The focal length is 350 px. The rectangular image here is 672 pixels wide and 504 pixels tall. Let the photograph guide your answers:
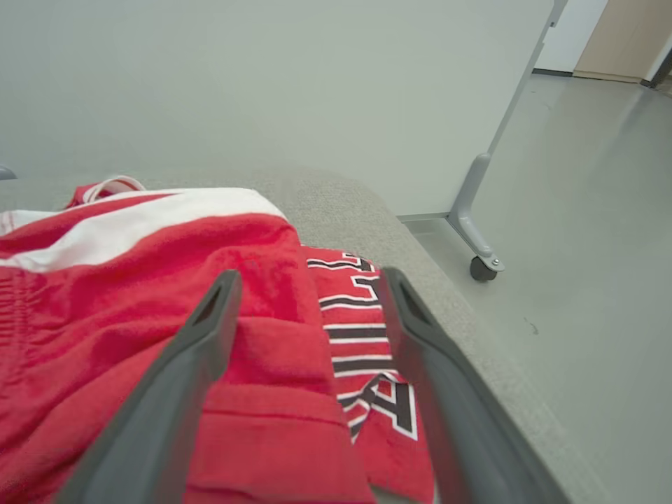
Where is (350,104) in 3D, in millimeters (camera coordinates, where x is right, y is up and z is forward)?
(28, 282, 664)

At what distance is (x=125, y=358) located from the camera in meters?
0.11

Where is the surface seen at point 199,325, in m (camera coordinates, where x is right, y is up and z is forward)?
(-0.034, -0.018, 0.082)

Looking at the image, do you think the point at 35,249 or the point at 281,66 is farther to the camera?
the point at 281,66

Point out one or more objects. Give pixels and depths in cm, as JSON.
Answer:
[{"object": "garment", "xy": [128, 315], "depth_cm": 12.8}]

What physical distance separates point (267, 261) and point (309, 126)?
0.55 metres

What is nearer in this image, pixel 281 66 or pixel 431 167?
pixel 281 66

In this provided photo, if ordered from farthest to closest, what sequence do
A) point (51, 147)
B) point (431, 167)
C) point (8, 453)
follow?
point (431, 167) → point (51, 147) → point (8, 453)

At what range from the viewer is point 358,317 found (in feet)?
0.60

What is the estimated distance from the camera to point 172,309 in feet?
0.45

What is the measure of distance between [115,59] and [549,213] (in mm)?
1270

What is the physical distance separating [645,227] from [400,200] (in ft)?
3.03

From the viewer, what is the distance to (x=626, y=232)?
118.9 cm

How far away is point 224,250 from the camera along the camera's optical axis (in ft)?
0.55

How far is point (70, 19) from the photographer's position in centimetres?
41.7

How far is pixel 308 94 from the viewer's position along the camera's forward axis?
619mm

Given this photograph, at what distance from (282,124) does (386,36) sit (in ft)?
0.77

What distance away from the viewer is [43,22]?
407 mm
